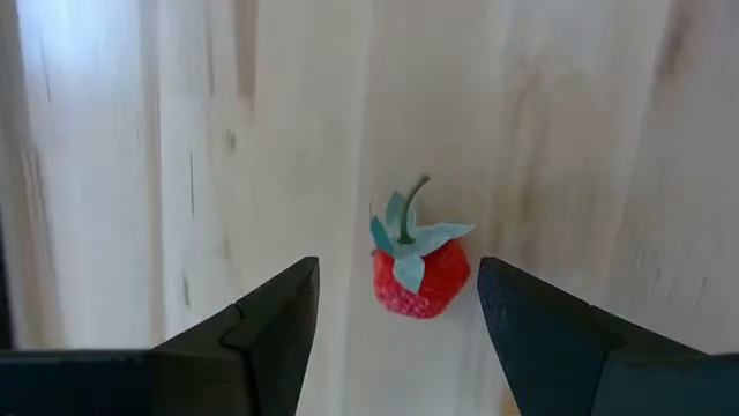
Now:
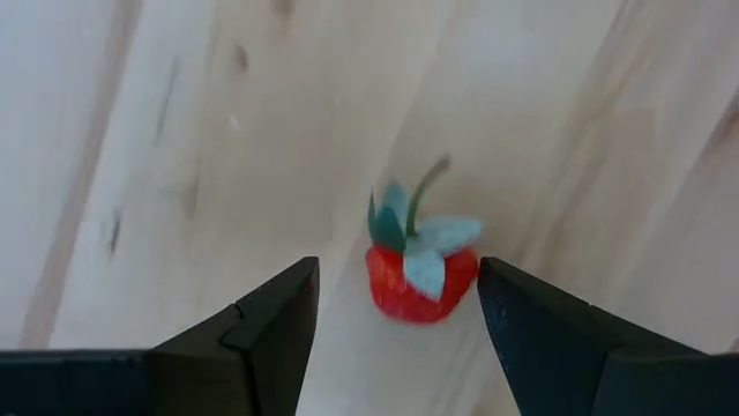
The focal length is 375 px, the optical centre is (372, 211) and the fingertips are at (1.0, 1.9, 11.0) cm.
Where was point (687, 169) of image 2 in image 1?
[639, 116]
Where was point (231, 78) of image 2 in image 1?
[228, 154]
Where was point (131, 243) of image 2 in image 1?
[197, 292]
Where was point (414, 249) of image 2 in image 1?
[408, 252]
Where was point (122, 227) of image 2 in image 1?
[189, 281]
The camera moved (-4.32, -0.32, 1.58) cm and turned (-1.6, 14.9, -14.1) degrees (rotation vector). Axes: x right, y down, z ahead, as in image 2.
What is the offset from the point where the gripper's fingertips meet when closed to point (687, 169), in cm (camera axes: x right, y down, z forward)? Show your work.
In image 1: (639, 116)
Lens distortion: small
With the camera's turn undone = (639, 116) rotated by (1.6, -14.9, 14.1) degrees = (528, 167)
Disparity in x = 528 - 687 = -159 px
Pixels from centre = 528 - 372 = 156 px
Depth = (focal length * move right - pixels from centre * move ahead) / disparity = (375 * (-4.32) - 156 * 1.58) / (-159) = (-1620 - 246.48) / (-159) = -1866.48 / (-159) = 11.7 cm
Right of the camera ~ 10.0 cm
Down from the camera ~ -1.3 cm
Offset = (right, down, depth) - fingertips = (10.0, -1.3, 11.7) - (1.0, 1.9, 11.0) = (9.0, -3.2, 0.7) cm
Is that point where the fingertips would close? no
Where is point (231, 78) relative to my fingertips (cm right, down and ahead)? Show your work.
In image 1: (228, 154)
Lens distortion: small
With the camera's turn undone = (228, 154) rotated by (1.6, -14.9, 14.1) degrees = (124, 82)
Disparity in x = 124 - 231 = -107 px
Pixels from centre = 124 - 372 = -248 px
Depth = (focal length * move right - pixels from centre * move ahead) / disparity = (375 * (-4.32) - (-248) * 1.58) / (-107) = (-1620 - (-391.84)) / (-107) = -1228.16 / (-107) = 11.5 cm
Right of the camera = (x - centre x) * depth / focal length = (231 - 372) * 11.5 / 375 = -4.3 cm
Down from the camera = (y - centre y) * depth / focal length = (78 - 211) * 11.5 / 375 = -4.1 cm
Offset = (right, down, depth) - fingertips = (-4.3, -4.1, 11.5) - (1.0, 1.9, 11.0) = (-5.3, -6.0, 0.5) cm
Is that point where the fingertips would close? no
